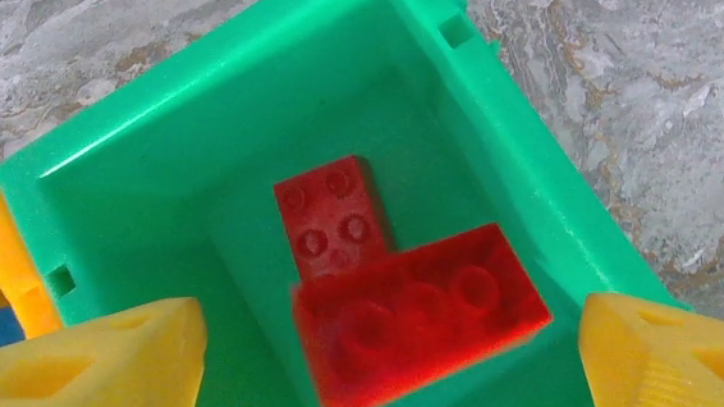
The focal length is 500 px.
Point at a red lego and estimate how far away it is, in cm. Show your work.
Position in the image: (487, 306)
Edge pixels: (390, 256), (443, 375)
Span in the image = √((443 − 390)² + (375 − 256)²) = 130 px
Actual span ≈ 3.1 cm
Depth = focal length × actual span / span in the image = 500 × 3.1 / 130 = 11.9 cm
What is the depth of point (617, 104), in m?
0.190
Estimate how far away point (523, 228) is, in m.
0.155
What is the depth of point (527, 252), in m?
0.170
